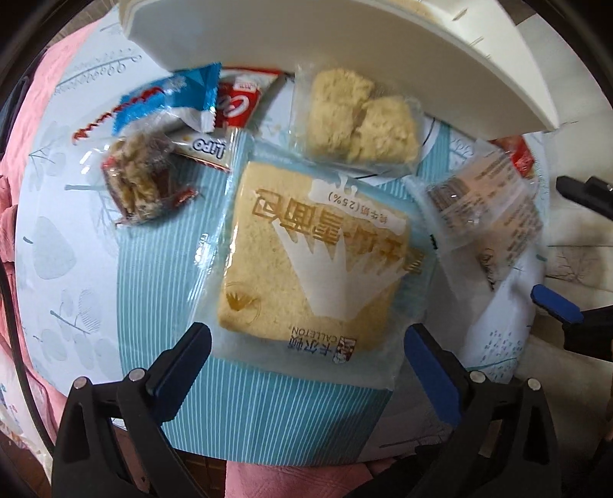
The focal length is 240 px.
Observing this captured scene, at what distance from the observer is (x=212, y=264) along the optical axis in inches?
5.61

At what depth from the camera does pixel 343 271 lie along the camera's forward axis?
0.125 m

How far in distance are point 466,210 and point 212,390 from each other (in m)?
0.217

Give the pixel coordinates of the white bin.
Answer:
[345,46]

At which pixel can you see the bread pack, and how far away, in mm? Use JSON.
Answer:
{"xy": [314, 264], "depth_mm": 122}

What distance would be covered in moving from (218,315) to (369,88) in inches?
6.47

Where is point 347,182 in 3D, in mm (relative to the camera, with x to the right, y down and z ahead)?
(24, -44, 127)

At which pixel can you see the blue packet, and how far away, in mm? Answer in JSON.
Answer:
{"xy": [169, 100], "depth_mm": 97}

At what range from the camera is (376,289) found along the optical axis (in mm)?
129

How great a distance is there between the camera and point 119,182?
0.326 feet

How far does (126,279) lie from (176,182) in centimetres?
8.3

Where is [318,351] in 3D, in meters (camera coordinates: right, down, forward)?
(0.008, 0.053, 0.129)

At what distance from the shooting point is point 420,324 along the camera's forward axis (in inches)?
3.91

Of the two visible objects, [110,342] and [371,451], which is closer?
[110,342]

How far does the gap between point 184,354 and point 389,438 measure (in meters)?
0.229

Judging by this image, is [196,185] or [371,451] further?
[371,451]

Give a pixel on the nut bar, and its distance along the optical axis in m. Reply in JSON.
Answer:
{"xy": [142, 180], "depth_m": 0.103}

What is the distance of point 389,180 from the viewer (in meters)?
0.152

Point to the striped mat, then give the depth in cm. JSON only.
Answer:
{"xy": [249, 414], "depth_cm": 15.9}

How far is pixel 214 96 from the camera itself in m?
0.105

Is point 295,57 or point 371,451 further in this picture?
point 371,451

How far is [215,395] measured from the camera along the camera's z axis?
0.154 meters

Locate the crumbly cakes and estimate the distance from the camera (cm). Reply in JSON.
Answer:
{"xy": [356, 119], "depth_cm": 11.7}
